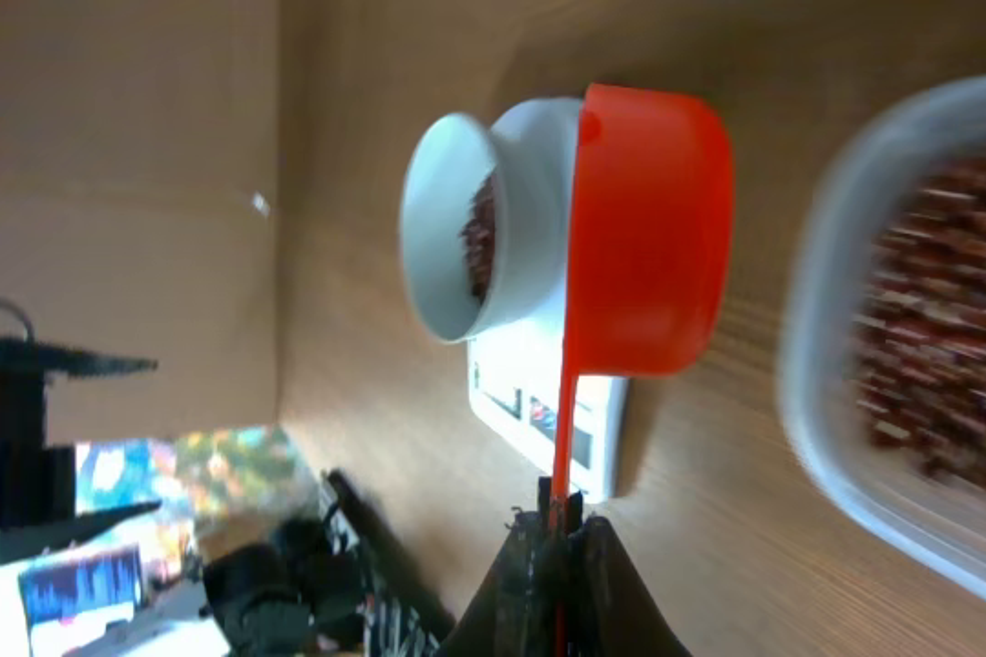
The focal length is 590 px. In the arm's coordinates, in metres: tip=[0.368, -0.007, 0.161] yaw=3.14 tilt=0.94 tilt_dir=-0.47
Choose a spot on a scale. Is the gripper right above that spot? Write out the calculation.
Scale: at (515, 353)
Spot straight below the gripper: (891, 437)
Gap right in the picture ≈ -0.250 m
Gap up in the picture ≈ 0.003 m
Picture right, in the arm's axes = (cos(yaw), sin(yaw)) = (cos(3.14), sin(3.14)) = (-1.000, 0.002)
Picture up, in the arm's axes = (-sin(yaw), cos(yaw)) = (-0.002, -1.000)
Move = gap right × picture right + gap up × picture up = -0.250 × (-1.000, 0.002) + 0.003 × (-0.002, -1.000) = (0.250, -0.004) m
Target = tip + move = (0.368, -0.007) + (0.250, -0.004) = (0.618, -0.011) m
Length of the move = √(0.250² + (-0.004)²) = 0.250 m
Lined up (within 0.02 m)? 0.250 ≥ 0.02, so no
